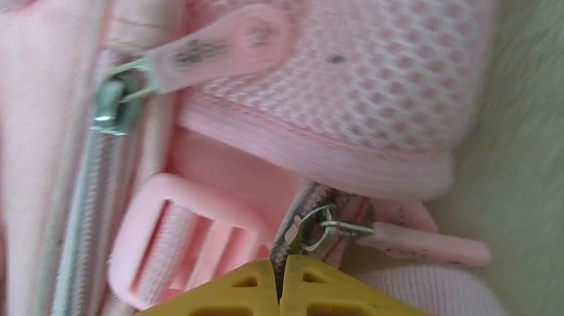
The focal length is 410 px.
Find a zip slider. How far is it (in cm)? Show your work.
Position in the image: (245, 42)
Endpoints: (145, 84), (290, 24)
Apparent size = √((290 - 145)² + (84 - 24)²) = 157 px
Real size ≈ 3.3 cm
Depth = focal length · real size / apparent size = 410 · 3.3 / 157 = 8.6 cm
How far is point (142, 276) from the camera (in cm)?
9.5
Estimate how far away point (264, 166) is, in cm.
9.5
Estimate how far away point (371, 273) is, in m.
0.090
